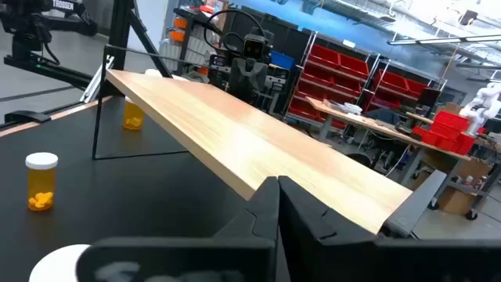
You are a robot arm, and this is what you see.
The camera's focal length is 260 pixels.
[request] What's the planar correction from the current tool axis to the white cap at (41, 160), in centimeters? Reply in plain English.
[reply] The sideways and vertical offset from the gripper's axis to the white cap at (41, 160) is 23.3 cm left and 5.6 cm down.
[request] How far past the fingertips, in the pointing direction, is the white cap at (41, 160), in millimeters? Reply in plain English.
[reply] Along the tool axis, the white cap at (41, 160) sits beyond the tool tip by 146 mm.
